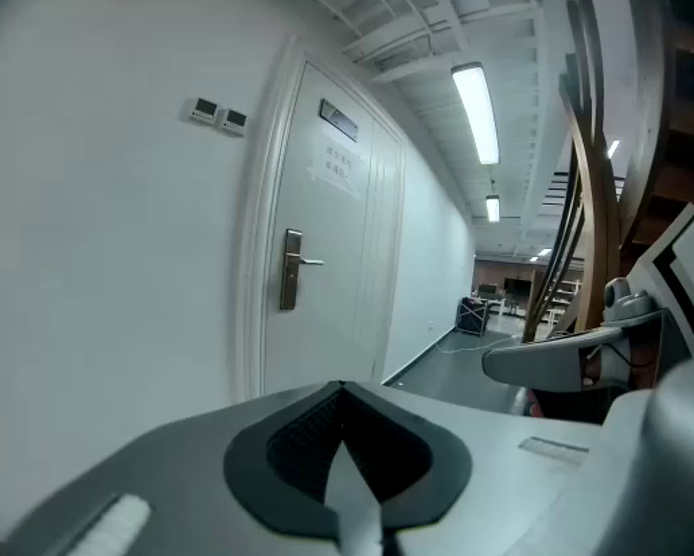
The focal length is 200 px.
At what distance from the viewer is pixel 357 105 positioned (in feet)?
3.246

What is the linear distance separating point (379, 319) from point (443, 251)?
1.602 metres

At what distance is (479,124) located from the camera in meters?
1.189

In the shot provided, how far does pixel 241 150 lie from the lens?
1.912 feet

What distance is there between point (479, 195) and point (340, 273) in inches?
134.89

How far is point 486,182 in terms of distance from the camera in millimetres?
2604

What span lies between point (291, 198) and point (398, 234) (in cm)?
89.4

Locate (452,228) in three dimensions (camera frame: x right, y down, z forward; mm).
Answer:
(1544, -736, 2759)

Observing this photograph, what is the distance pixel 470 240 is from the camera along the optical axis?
4.050 metres

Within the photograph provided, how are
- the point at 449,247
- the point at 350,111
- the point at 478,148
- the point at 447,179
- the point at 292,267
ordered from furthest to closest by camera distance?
the point at 449,247 → the point at 447,179 → the point at 478,148 → the point at 350,111 → the point at 292,267

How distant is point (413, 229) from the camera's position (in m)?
1.686

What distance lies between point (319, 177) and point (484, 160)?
181.0 centimetres

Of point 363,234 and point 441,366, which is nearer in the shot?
point 363,234

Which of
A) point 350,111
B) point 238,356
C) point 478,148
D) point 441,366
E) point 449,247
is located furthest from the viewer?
point 449,247

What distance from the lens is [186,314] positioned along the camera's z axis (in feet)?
1.689

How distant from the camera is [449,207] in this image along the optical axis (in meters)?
2.595

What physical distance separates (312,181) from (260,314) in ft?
1.971

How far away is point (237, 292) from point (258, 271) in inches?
4.21

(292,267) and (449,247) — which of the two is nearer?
(292,267)

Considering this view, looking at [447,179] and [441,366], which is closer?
[441,366]

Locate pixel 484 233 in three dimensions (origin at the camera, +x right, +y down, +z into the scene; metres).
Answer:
(3.074, -1.008, 4.019)

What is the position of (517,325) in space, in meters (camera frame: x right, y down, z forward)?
(4.050, 1.086, 3.961)

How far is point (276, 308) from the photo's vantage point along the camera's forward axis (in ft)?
2.535
